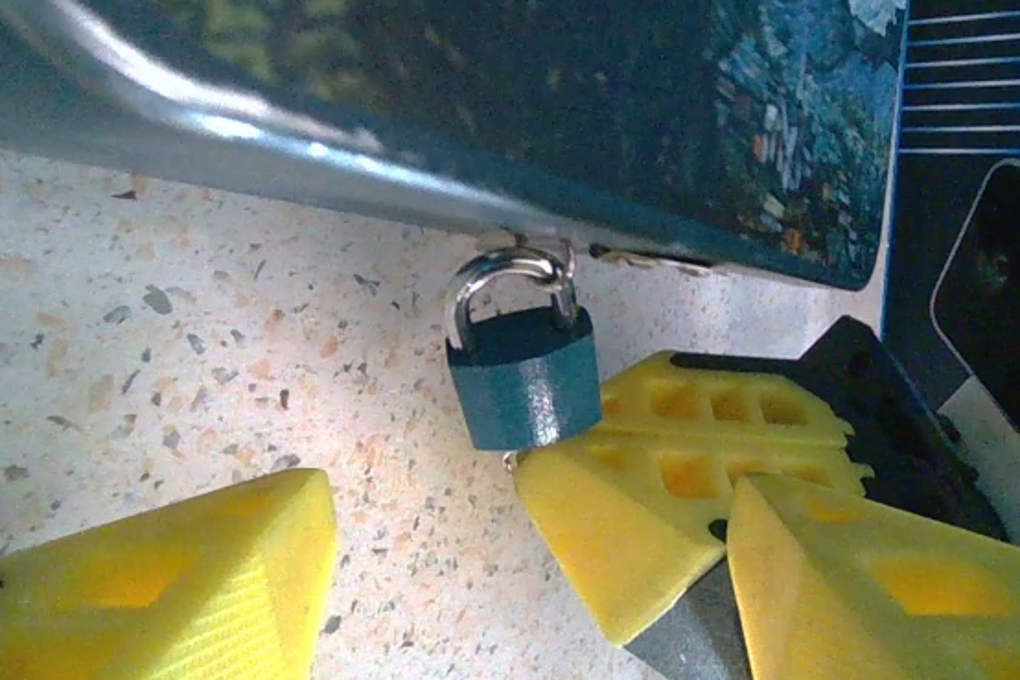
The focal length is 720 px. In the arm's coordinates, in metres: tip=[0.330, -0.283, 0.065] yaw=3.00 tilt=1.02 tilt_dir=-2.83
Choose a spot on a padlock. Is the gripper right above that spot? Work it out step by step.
Padlock: at (521, 378)
Going straight down, the gripper lands at: (275, 428)
Error right in the picture ~ 0.019 m
Error up in the picture ~ 0.011 m
Picture right, in the arm's axes = (cos(yaw), sin(yaw)) = (cos(3.00), sin(3.00)) = (-0.990, 0.141)
Picture up, in the arm's axes = (-sin(yaw), cos(yaw)) = (-0.141, -0.990)
Move = error right * picture right + error up * picture up = 0.019 * (-0.990, 0.141) + 0.011 * (-0.141, -0.990) = (-0.020, -0.008) m
New position = tip + move = (0.330, -0.283) + (-0.020, -0.008) = (0.310, -0.291) m
Length of the move = sqrt((-0.020)**2 + (-0.008)**2) = 0.022 m
Lined up (within 0.02 m)? 0.022 >= 0.02, so no
